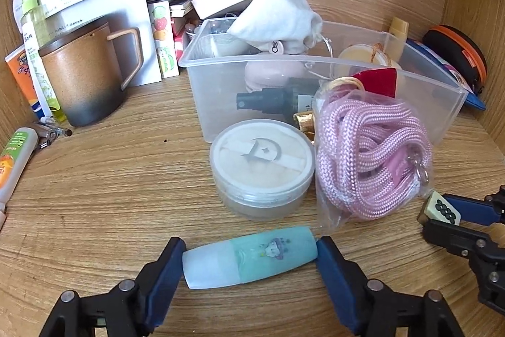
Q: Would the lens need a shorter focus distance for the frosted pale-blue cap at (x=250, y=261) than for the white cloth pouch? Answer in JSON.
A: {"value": "yes"}
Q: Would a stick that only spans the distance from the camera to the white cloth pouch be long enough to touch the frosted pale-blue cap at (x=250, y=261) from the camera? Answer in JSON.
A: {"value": "yes"}
